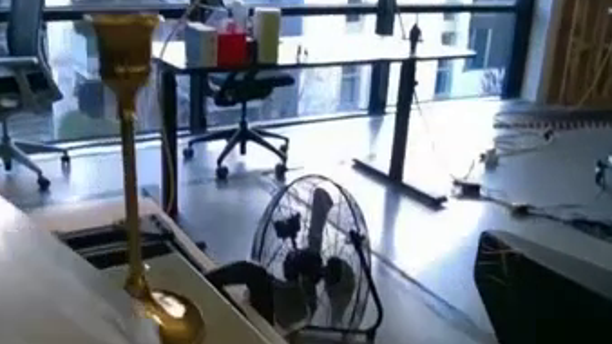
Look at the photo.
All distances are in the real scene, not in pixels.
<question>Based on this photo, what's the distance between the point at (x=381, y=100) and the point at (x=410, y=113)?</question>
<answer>1.42m</answer>
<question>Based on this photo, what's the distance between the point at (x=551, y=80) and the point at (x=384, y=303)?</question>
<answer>3.95m</answer>
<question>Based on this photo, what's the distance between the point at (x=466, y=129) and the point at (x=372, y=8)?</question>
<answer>1.17m</answer>
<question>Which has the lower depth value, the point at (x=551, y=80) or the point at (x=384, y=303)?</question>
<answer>The point at (x=384, y=303)</answer>
